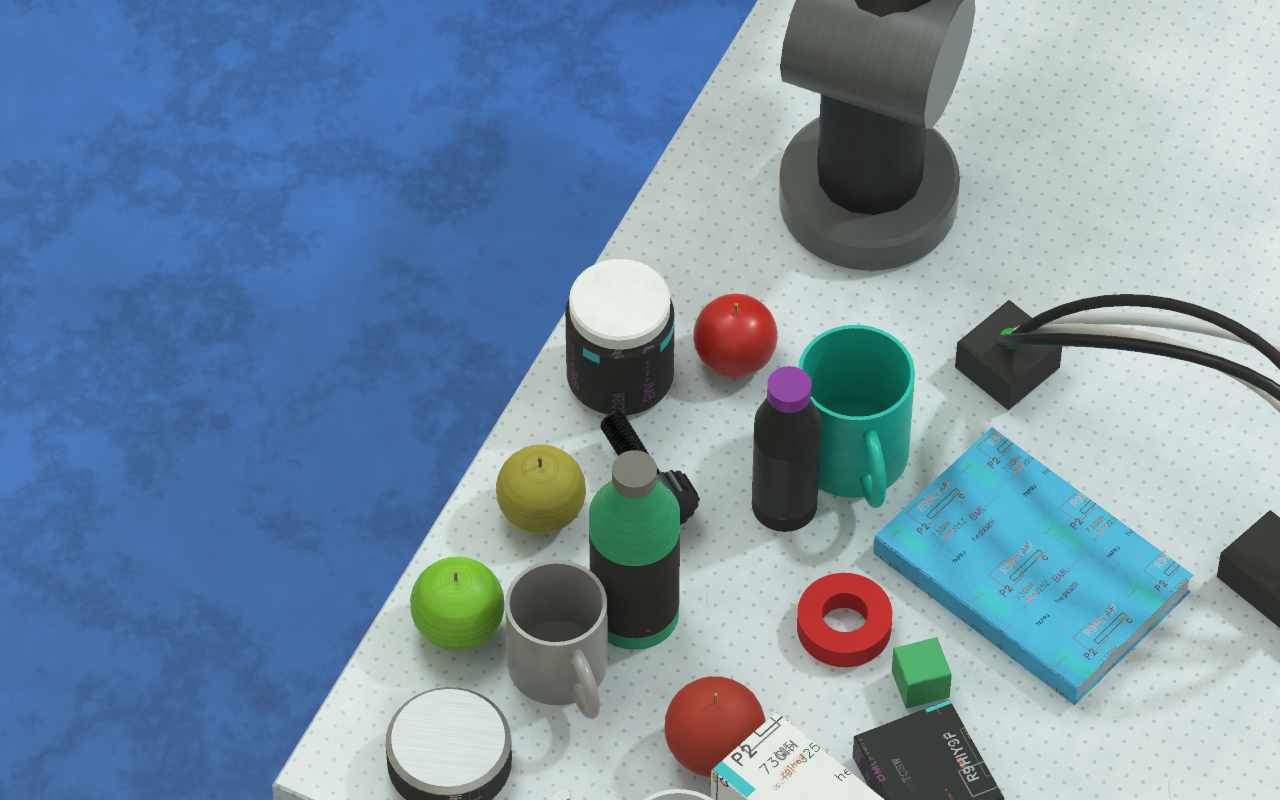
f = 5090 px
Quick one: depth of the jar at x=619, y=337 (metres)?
~3.56 metres
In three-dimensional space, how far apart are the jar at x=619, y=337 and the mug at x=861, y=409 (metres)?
~0.20 metres
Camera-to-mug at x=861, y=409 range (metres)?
~3.64 metres
